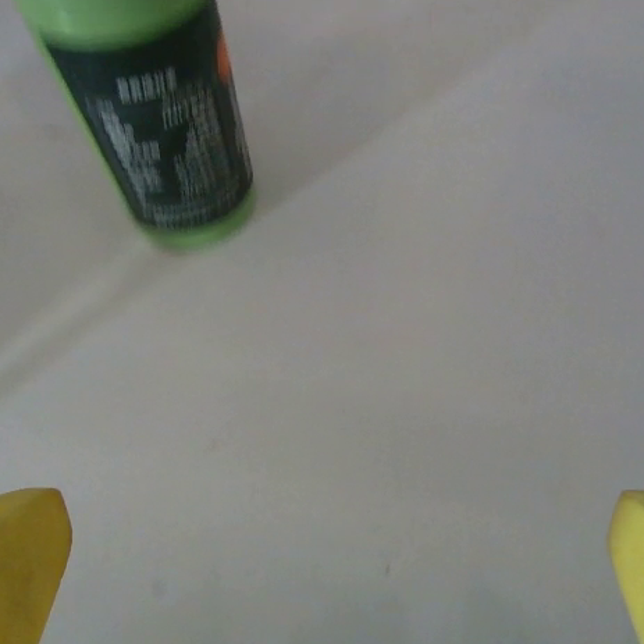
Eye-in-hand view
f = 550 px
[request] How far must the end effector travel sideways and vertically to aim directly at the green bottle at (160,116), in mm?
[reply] 49 millimetres to the left and 56 millimetres up should do it.
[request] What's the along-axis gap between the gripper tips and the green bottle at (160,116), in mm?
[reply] 90 millimetres ahead.
